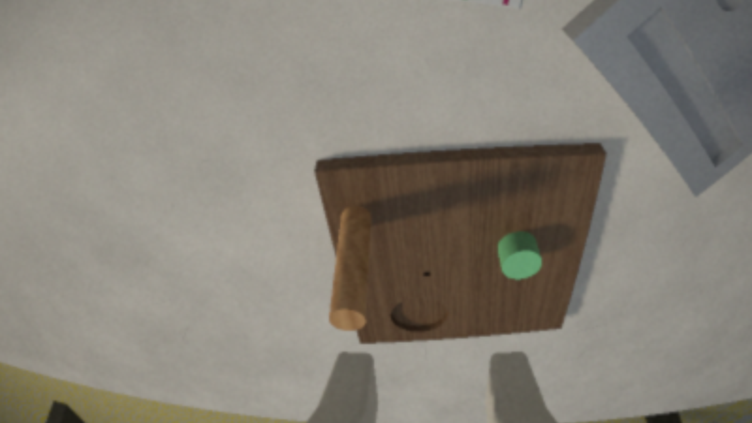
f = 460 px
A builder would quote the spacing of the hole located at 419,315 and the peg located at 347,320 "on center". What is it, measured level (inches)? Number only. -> 3
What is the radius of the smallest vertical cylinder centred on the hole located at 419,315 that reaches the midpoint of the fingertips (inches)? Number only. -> 4
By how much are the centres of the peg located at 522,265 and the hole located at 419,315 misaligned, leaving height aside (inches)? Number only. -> 3
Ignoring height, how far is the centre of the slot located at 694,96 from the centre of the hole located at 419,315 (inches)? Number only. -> 7
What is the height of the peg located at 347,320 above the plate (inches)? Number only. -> 2
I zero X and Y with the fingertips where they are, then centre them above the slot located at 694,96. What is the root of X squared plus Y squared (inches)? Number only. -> 4
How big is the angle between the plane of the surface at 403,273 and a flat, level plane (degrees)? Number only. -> 0
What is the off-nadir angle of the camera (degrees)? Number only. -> 41
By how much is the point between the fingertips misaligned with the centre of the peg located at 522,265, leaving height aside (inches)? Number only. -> 3
